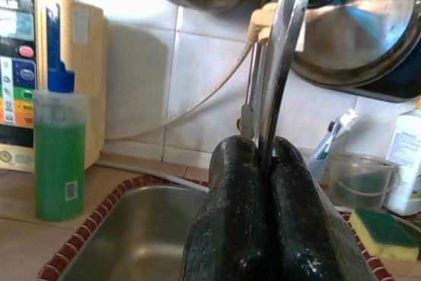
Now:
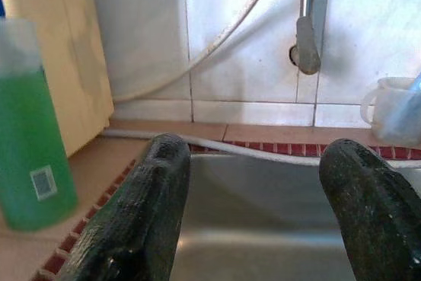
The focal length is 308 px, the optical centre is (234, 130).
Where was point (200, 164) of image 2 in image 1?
[165, 193]
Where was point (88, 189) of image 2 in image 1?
[89, 200]
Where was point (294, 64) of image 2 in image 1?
[239, 130]
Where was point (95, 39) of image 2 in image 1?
[103, 95]
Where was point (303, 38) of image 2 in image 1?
[245, 117]
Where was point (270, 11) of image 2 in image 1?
[227, 94]
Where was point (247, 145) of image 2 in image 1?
[200, 182]
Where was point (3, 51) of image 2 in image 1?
[70, 111]
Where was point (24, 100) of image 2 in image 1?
[74, 139]
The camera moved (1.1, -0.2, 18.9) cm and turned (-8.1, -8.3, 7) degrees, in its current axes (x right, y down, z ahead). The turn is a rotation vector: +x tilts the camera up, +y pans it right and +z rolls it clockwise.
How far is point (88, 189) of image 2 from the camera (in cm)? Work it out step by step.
Same point in image 1: (89, 200)
Lens distortion: small
With the camera's turn undone = (89, 200) rotated by (8.1, 8.3, -7) degrees = (149, 166)
Parallax in x = 149 - 88 = 61 px
Pixels from centre = 149 - 234 = -85 px
Depth = (focal length · move right - pixels from centre · move ahead) / parallax = (308 · 1.1 - (-85) · 18.9) / 61 = (338.8 - (-1606.5)) / 61 = 1945.3 / 61 = 31.9 cm
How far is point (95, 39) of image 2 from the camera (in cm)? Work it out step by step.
Same point in image 1: (103, 95)
Lens distortion: small
With the camera's turn undone = (103, 95) rotated by (8.1, 8.3, -7) degrees = (145, 66)
Parallax in x = 145 - 95 = 50 px
Pixels from centre = 145 - 234 = -89 px
Depth = (focal length · move right - pixels from centre · move ahead) / parallax = (308 · 1.1 - (-89) · 18.9) / 50 = (338.8 - (-1682.1)) / 50 = 2020.9 / 50 = 40.4 cm
